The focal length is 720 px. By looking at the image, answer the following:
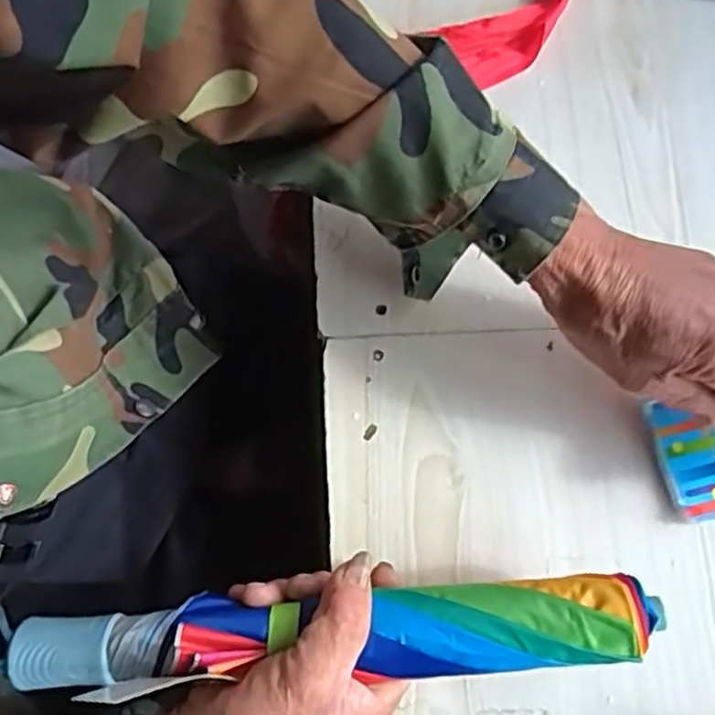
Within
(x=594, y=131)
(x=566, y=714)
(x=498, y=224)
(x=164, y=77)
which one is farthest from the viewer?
(x=594, y=131)

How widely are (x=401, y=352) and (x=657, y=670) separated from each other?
9.70 inches

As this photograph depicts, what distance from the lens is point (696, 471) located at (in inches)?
17.71

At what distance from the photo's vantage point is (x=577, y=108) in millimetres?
534

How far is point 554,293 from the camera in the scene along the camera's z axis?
14.73 inches

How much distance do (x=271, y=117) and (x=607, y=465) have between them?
0.296 m

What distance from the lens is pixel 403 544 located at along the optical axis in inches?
17.39

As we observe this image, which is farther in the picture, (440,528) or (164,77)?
(440,528)

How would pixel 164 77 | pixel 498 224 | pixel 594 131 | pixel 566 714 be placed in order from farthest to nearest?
pixel 594 131 → pixel 566 714 → pixel 498 224 → pixel 164 77

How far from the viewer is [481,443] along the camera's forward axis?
0.462 metres

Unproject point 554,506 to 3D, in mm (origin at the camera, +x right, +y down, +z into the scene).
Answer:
(125, 95, 455)

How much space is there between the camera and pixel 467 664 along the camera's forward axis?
14.46 inches

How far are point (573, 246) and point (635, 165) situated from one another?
21.4 centimetres

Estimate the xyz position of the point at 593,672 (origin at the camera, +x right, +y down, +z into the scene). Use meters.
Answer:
(0.140, 0.186, 0.424)

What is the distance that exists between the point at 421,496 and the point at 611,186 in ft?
0.910

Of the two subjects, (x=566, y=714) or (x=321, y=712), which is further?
(x=566, y=714)

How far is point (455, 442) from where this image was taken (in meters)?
0.462

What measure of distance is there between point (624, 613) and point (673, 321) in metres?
0.148

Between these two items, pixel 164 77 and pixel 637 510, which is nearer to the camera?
pixel 164 77

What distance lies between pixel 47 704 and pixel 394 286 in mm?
347

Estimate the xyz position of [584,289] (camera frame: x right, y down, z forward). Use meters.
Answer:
(0.116, -0.035, 0.365)

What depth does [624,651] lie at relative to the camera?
362 millimetres

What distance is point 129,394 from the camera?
52.8cm
